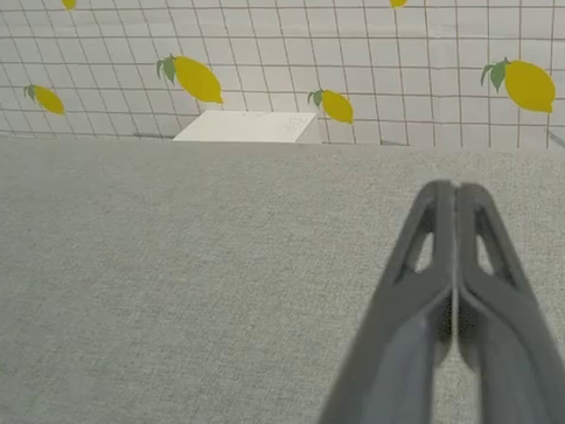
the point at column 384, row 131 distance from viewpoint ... 98 cm.
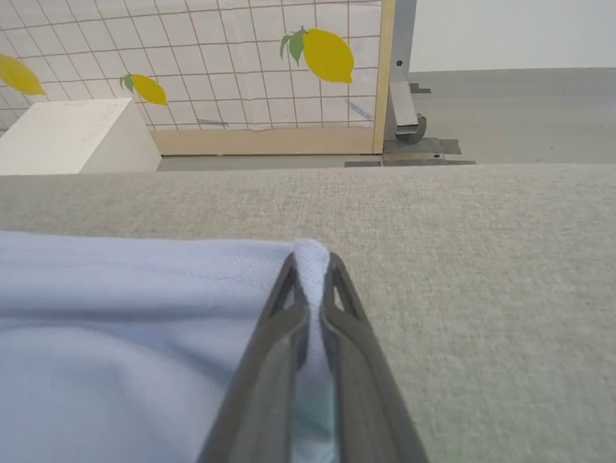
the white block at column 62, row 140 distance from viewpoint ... 62 cm.
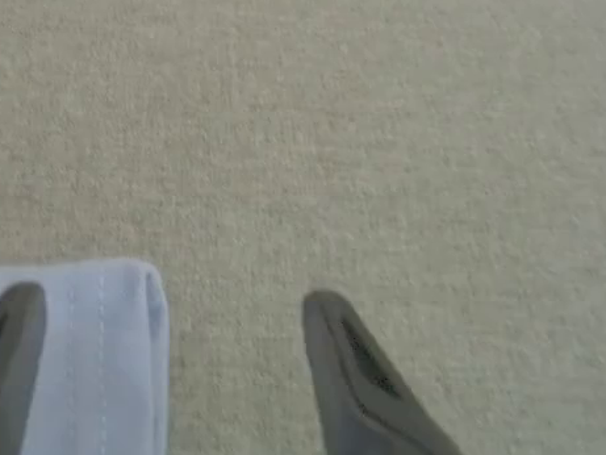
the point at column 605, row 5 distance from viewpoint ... 25 cm.
